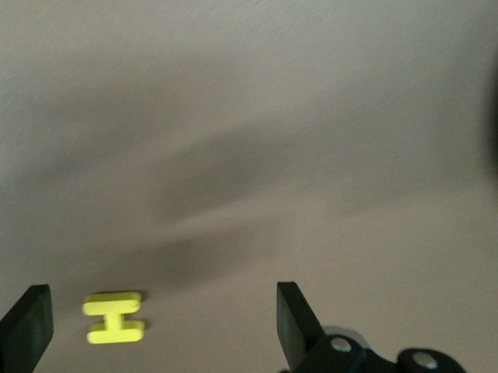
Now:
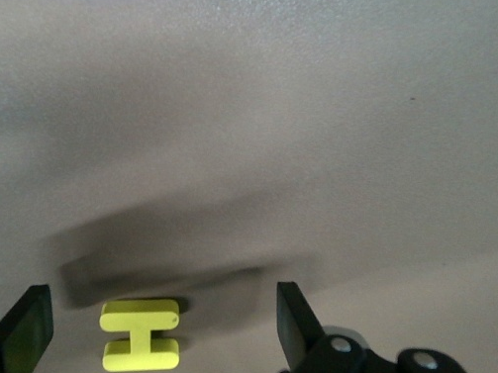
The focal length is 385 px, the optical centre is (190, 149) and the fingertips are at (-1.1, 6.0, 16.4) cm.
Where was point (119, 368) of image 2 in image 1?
[98, 341]
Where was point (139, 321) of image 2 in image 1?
[111, 307]
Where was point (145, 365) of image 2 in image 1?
[117, 339]
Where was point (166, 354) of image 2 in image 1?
[133, 330]
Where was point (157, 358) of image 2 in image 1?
[126, 333]
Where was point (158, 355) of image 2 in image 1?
[127, 331]
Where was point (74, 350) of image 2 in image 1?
[68, 329]
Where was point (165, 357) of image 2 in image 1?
[132, 333]
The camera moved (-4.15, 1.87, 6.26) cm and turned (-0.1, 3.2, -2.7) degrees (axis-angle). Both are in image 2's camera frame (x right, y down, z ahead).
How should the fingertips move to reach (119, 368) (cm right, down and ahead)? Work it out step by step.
In image 1: (98, 341)
Lens distortion: small
With the camera's turn undone = (98, 341) rotated by (0.1, -3.2, 2.7) degrees = (66, 338)
Parallax in x = 66 - 119 = -53 px
Pixels from centre = 66 - 190 = -124 px
Depth = (focal length · move right - pixels from centre · move ahead) / parallax = (385 · (-4.15) - (-124) · 6.26) / (-53) = (-1597.75 - (-776.24)) / (-53) = -821.51 / (-53) = 15.5 cm
Right of the camera ≈ -2.9 cm
Down from the camera ≈ 9.0 cm
From the fingertips = (right, down, depth) - fingertips = (-2.9, 9.0, 15.5) - (-1.1, 6.0, 16.4) = (-1.8, 3.0, -0.9) cm
If I closed now, would that point be between the fingertips? no
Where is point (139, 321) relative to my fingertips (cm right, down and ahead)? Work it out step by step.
In image 1: (111, 307)
Lens distortion: small
With the camera's turn undone = (111, 307) rotated by (0.1, -3.2, 2.7) degrees = (81, 304)
Parallax in x = 81 - 139 = -58 px
Pixels from centre = 81 - 190 = -109 px
Depth = (focal length · move right - pixels from centre · move ahead) / parallax = (385 · (-4.15) - (-109) · 6.26) / (-58) = (-1597.75 - (-682.34)) / (-58) = -915.41 / (-58) = 15.8 cm
Right of the camera = (x - centre x) · depth / focal length = (139 - 190) · 15.8 / 385 = -2.1 cm
Down from the camera = (y - centre y) · depth / focal length = (321 - 149) · 15.8 / 385 = 7.1 cm
From the fingertips = (right, down, depth) - fingertips = (-2.1, 7.1, 15.8) - (-1.1, 6.0, 16.4) = (-1.0, 1.1, -0.6) cm
If I closed now, would that point be between the fingertips? maybe
